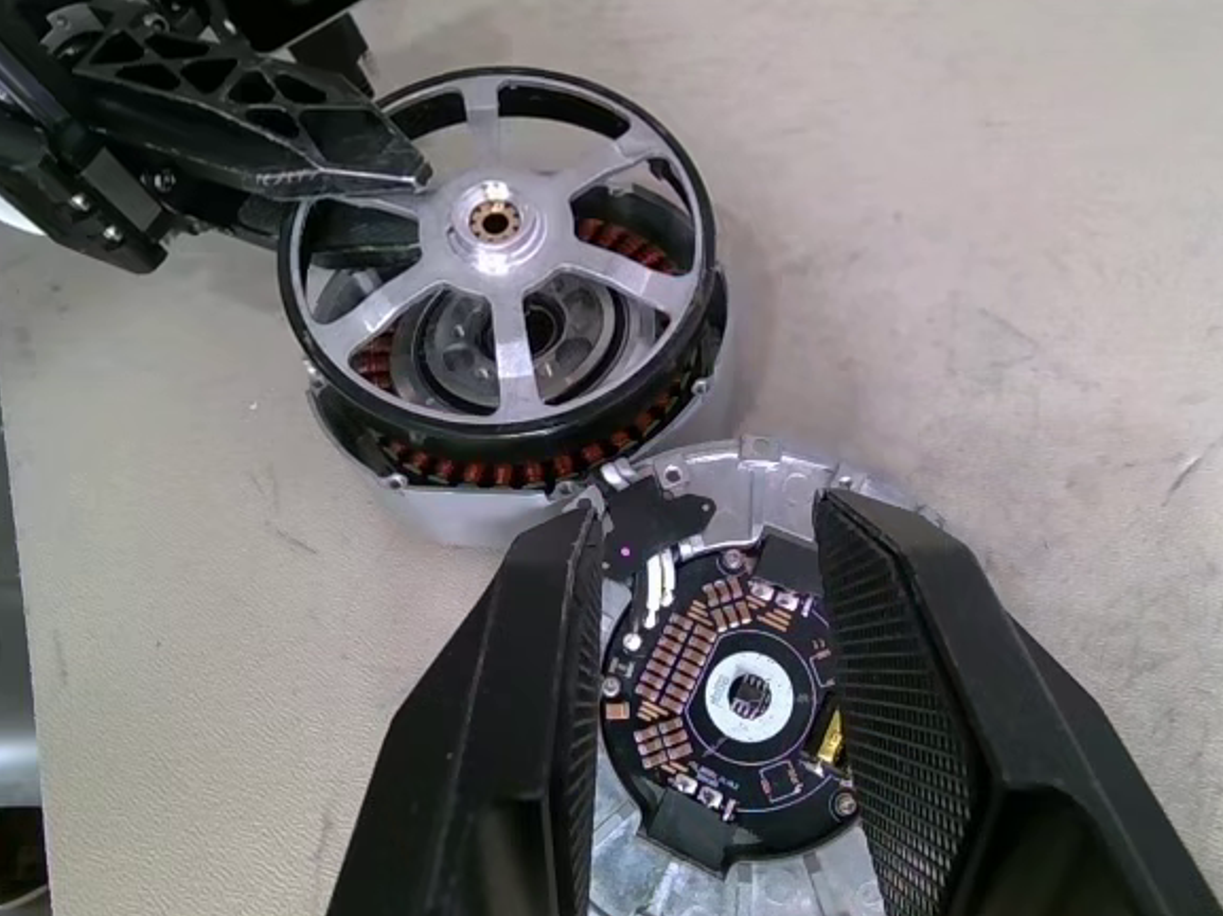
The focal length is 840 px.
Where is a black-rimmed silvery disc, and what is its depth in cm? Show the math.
Pixel: (554, 357)
Edge pixels: (380, 428), (638, 108)
Size in pixels = sqrt((638 - 380)**2 + (428 - 108)**2) = 411 px
Physical size ~ 8.1 cm
Distance = focal length * physical size / size in pixels = 840 * 8.1 / 411 = 16.6 cm
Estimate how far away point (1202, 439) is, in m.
0.173
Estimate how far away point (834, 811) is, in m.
0.138
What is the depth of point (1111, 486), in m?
0.171
